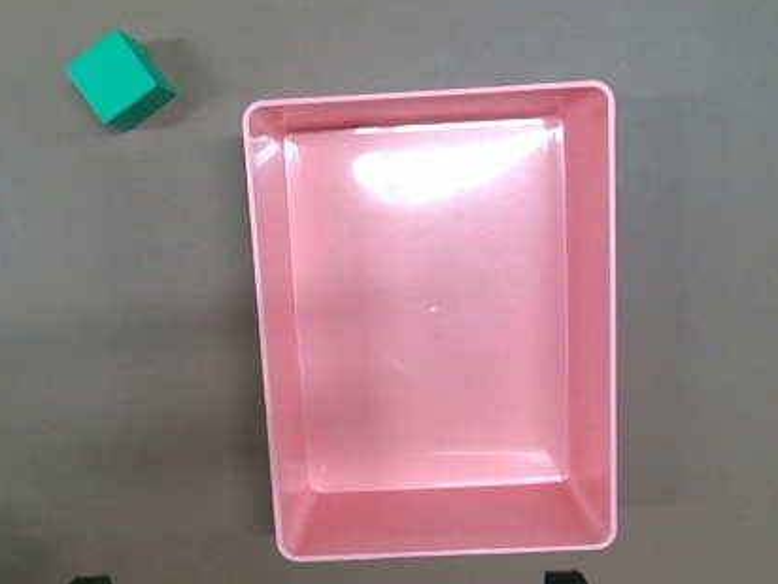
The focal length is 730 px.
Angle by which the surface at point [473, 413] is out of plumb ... 89°
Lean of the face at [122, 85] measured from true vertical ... 88°
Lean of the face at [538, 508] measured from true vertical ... 4°
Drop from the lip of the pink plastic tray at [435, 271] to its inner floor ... 10 centimetres
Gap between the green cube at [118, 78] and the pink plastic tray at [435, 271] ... 7 centimetres
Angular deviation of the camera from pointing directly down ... 8°
